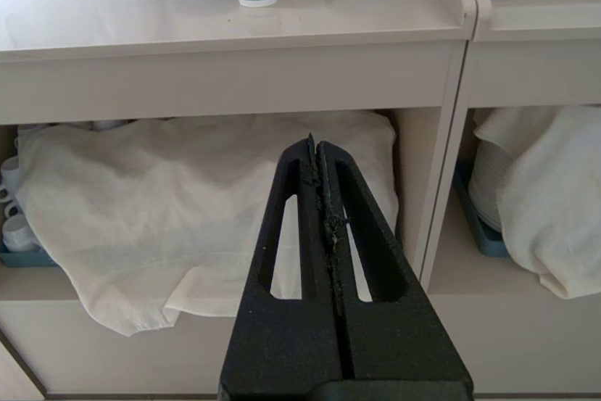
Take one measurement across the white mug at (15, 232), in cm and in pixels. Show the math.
True size ~ 7.3 cm
Opposite edges: (8, 218), (25, 251)
Size in pixels = sqrt((25 - 8)**2 + (251 - 218)**2) = 37 px
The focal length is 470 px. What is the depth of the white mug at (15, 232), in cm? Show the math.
Depth = focal length * true size / size in pixels = 470 * 7.3 / 37 = 92.7 cm
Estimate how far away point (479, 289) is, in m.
0.841
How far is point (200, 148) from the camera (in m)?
0.852
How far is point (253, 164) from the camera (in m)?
0.811
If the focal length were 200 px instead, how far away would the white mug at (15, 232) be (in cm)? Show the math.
Depth = focal length * true size / size in pixels = 200 * 7.3 / 37 = 39.5 cm
